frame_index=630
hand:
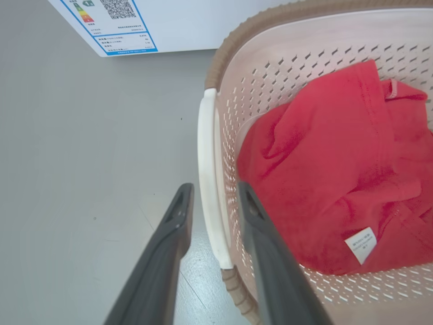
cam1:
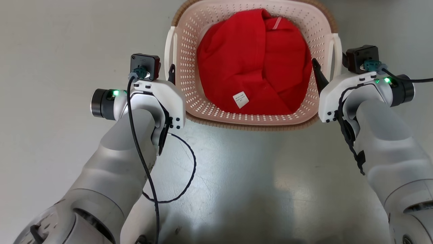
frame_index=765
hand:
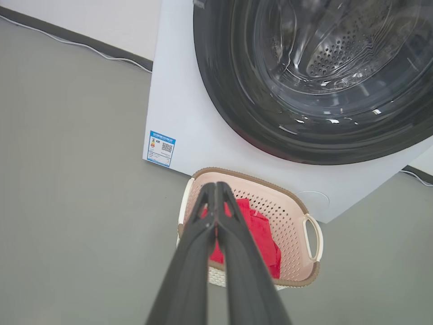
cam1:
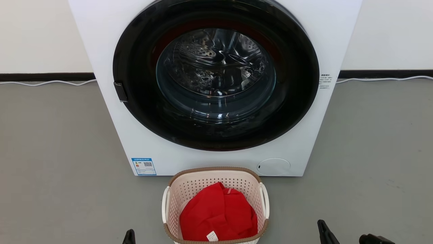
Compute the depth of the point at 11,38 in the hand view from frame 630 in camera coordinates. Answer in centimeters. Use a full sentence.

The depth of the point at 11,38 in the hand view from frame 630 is 36.6 centimetres.

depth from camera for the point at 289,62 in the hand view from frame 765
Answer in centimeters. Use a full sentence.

The z-distance from the camera to the point at 289,62 in the hand view from frame 765 is 44.5 centimetres.

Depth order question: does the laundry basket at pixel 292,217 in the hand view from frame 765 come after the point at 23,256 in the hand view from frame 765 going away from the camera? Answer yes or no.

yes

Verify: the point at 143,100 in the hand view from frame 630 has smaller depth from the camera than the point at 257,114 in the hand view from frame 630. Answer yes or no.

no

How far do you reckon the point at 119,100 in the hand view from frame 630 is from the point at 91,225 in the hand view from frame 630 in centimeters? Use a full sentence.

A string stretched from the point at 119,100 in the hand view from frame 630 to the point at 91,225 in the hand view from frame 630 would measure 18.2 centimetres.

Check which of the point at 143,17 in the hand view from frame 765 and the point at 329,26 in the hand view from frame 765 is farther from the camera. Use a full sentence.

Of the point at 143,17 in the hand view from frame 765 and the point at 329,26 in the hand view from frame 765, the one farther from the camera is the point at 143,17 in the hand view from frame 765.

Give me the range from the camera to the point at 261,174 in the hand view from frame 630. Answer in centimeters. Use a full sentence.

The distance from the camera to the point at 261,174 in the hand view from frame 630 is 22.8 centimetres.

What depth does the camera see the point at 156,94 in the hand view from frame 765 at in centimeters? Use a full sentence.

The point at 156,94 in the hand view from frame 765 is at a depth of 52.6 centimetres.

